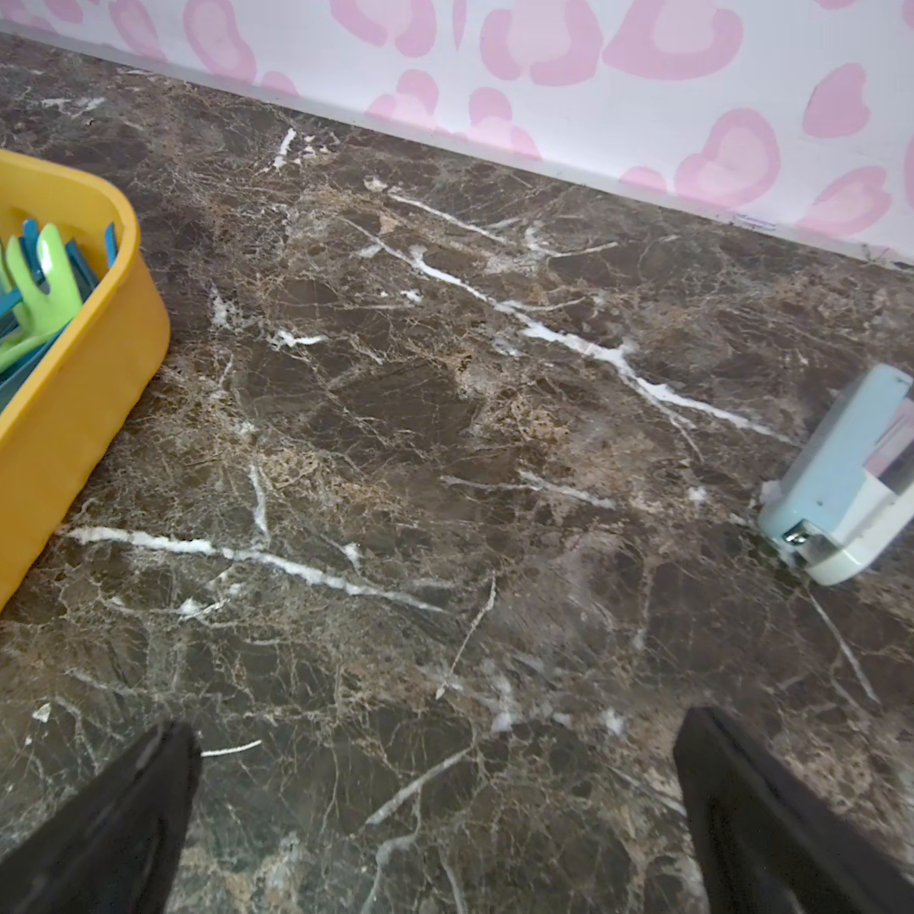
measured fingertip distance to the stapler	9 inches
